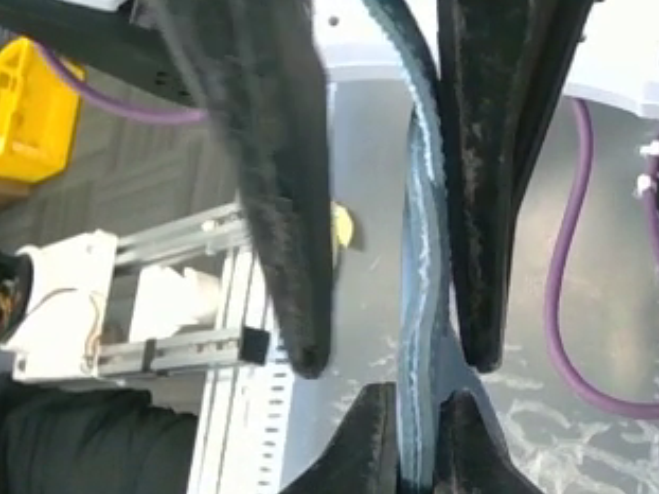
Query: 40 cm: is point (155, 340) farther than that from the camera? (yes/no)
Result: yes
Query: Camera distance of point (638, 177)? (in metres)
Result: It's roughly 0.533 m from the lens.
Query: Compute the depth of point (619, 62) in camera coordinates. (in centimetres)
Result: 37.3 cm, roughly.
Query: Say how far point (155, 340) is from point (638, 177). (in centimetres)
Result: 49.5 cm
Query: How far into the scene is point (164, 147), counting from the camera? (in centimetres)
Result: Estimated at 286.2 cm.
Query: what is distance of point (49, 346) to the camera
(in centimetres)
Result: The depth is 94.1 cm.
